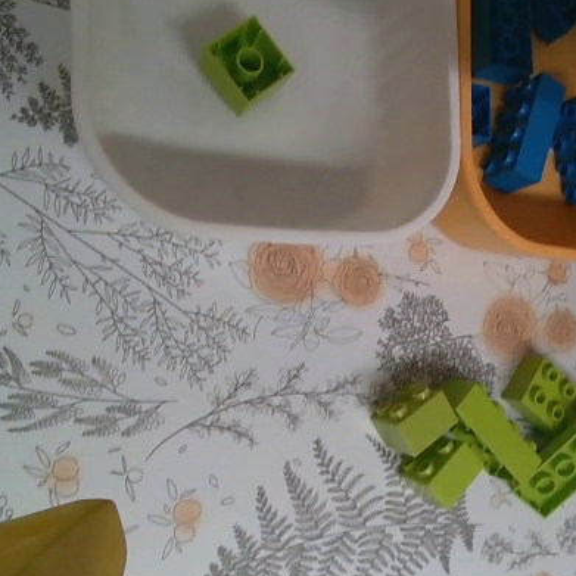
(1) Horizontally in the frame, is the blue brick near (x=516, y=162) to the right or left of the hand?
Solution: right
(2) left or right: which way does the white bowl near (x=345, y=156) go to reach the blue brick near (x=516, y=162)?
Solution: right
(3) Should the gripper go down or up in the frame to widen its gap from the white bowl near (x=345, y=156)?
Solution: down
